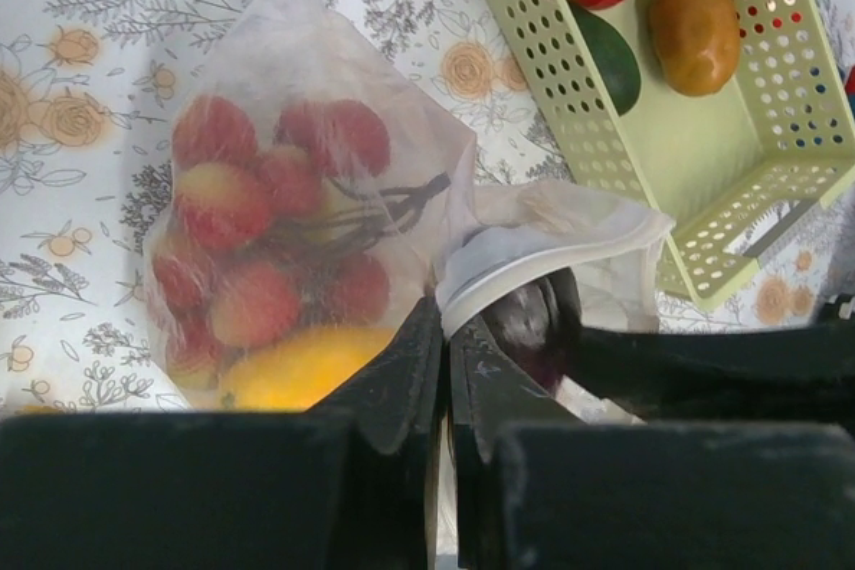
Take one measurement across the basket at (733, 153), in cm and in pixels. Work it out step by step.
Actual size ≈ 22.0 cm
Opposite edges: (551, 129), (812, 0)
Size in pixels = √((812 − 551)² + (129 − 0)²) = 291 px
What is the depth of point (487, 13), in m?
0.429
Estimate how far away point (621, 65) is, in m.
0.413
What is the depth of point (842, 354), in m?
0.180
